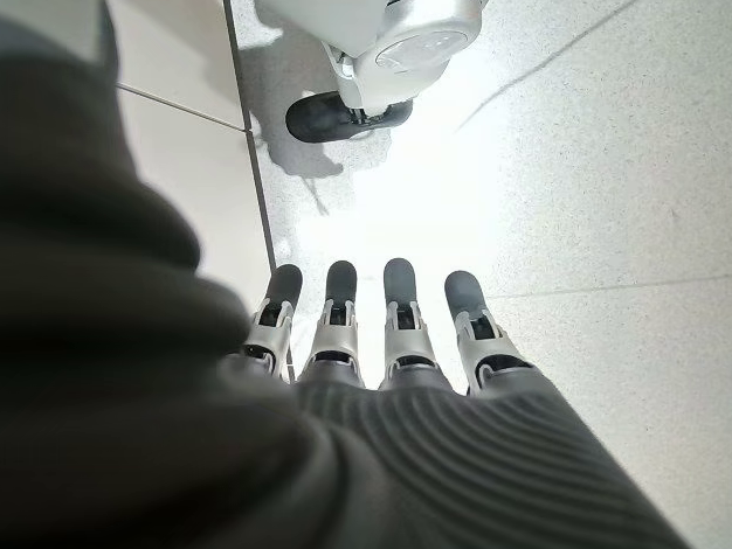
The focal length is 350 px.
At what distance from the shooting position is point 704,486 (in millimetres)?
591

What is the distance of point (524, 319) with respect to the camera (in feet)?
1.751

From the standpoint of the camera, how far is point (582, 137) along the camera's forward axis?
18.68 inches

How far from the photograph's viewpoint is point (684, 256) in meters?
0.509

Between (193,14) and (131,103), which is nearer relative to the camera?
(131,103)

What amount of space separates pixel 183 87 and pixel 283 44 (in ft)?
0.739

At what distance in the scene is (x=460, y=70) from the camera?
18.04 inches

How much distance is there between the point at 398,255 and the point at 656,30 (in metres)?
0.411

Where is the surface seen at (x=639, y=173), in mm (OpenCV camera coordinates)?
(352, -131, 484)

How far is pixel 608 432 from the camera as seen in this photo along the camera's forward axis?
0.574 meters

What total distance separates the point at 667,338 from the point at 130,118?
69.4cm

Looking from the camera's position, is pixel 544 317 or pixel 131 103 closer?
pixel 131 103

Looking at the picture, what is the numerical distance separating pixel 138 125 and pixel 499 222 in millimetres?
438

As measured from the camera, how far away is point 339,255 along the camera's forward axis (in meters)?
0.516

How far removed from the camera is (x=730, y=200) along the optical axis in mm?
489

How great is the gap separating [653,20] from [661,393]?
0.508m

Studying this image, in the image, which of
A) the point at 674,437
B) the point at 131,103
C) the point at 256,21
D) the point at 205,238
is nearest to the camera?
the point at 131,103

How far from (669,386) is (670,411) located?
4.5 centimetres

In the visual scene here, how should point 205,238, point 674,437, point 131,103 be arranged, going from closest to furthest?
point 131,103 < point 205,238 < point 674,437

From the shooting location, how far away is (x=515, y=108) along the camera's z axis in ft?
1.533

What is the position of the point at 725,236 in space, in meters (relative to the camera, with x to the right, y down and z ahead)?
(0.481, -0.051, 0.501)

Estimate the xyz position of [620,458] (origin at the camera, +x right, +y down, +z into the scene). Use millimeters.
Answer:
(403, 294, 586)
